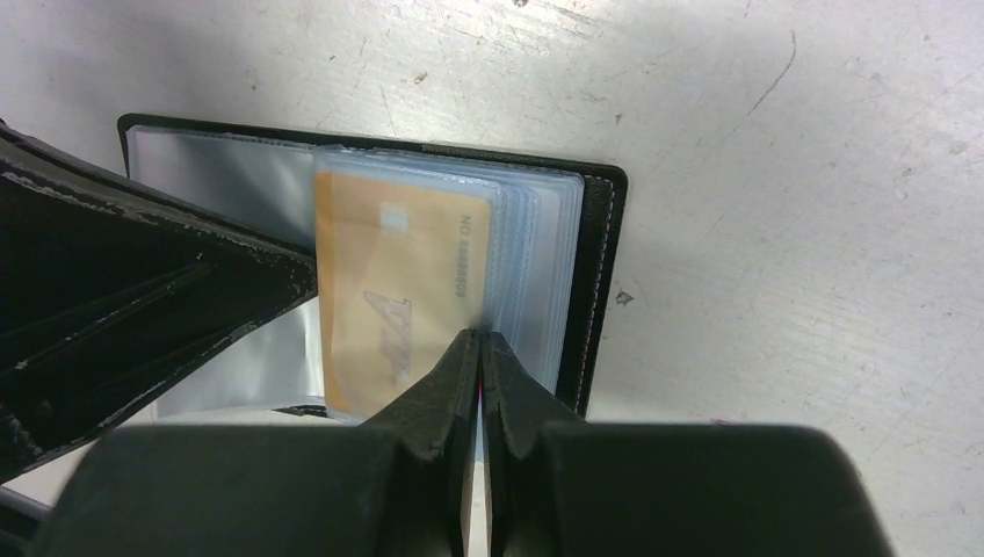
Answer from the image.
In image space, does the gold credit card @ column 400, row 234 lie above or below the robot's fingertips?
above

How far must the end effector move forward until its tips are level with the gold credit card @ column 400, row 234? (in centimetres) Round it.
roughly 2 centimetres

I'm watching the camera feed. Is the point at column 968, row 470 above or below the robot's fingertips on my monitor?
below

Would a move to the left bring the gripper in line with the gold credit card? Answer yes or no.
yes

